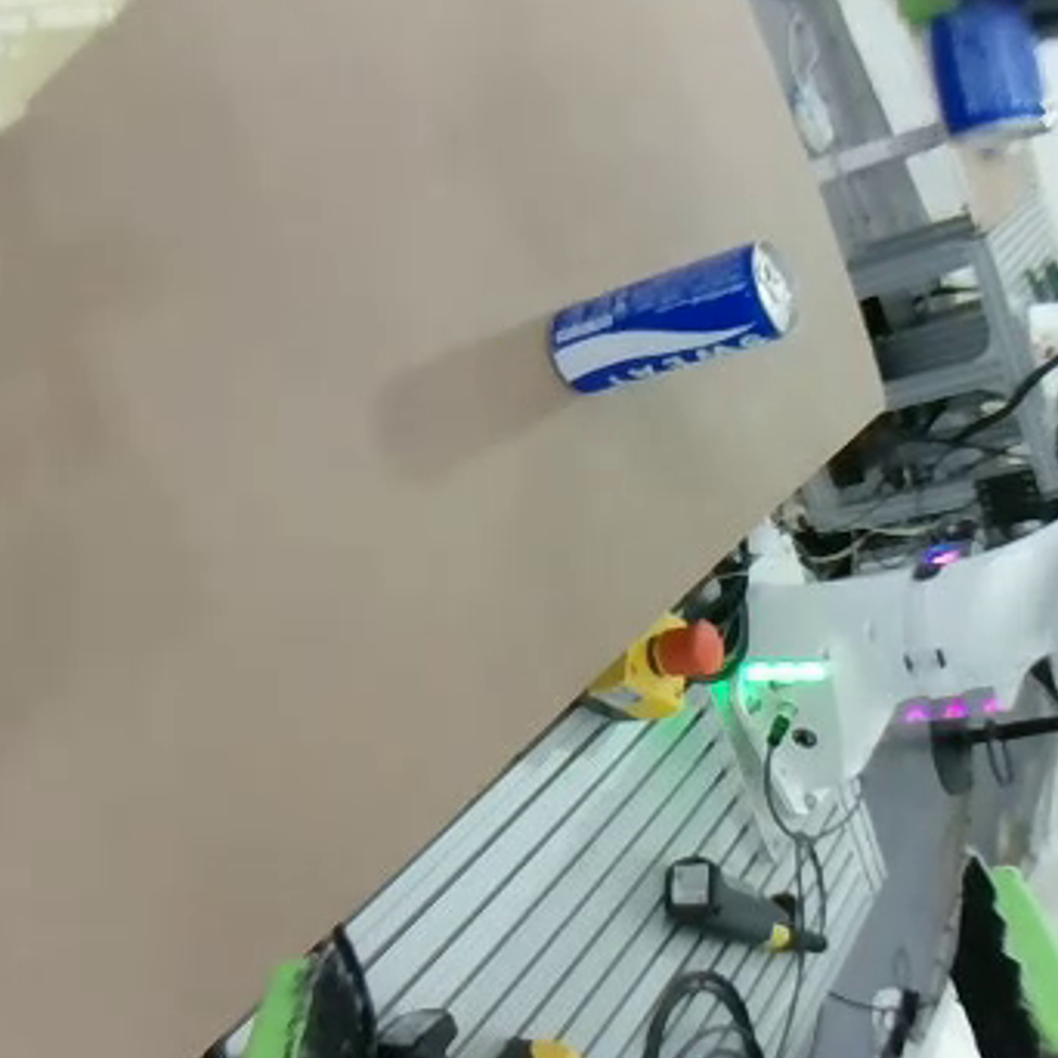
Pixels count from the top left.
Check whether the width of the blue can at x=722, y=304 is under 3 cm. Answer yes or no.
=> No.
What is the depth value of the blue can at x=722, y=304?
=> 54.9 cm.
